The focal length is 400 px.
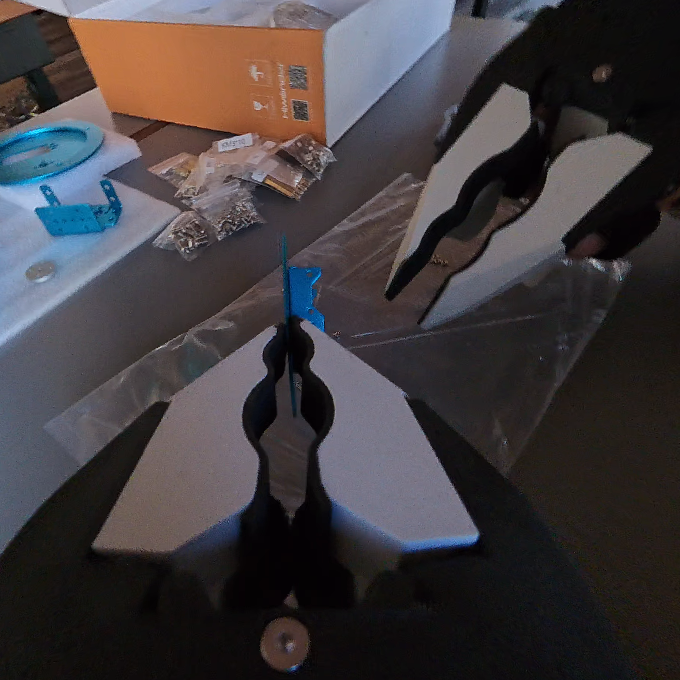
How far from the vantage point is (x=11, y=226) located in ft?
1.01

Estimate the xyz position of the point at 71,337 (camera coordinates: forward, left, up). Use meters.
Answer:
(0.239, 0.173, 0.001)

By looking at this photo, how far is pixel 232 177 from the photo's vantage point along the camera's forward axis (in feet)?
1.08

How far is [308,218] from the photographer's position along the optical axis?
1.027 ft

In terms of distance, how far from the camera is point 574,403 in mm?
211

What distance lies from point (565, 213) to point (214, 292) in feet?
0.64

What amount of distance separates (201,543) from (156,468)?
20 millimetres

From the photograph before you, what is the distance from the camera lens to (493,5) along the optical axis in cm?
302.2

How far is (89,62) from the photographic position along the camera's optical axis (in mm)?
414

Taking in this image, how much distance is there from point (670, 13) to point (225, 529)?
0.731 ft

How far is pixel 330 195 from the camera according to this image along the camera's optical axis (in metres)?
0.33

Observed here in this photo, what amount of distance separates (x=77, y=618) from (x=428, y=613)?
0.05m

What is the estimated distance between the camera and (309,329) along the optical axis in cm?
12.4

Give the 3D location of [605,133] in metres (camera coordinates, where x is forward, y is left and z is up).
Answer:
(0.188, -0.107, 0.084)

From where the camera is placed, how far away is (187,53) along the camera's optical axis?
0.36 meters

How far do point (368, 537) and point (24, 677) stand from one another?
4.9 centimetres

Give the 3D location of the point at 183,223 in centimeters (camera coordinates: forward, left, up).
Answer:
(30.2, 12.3, 8.8)
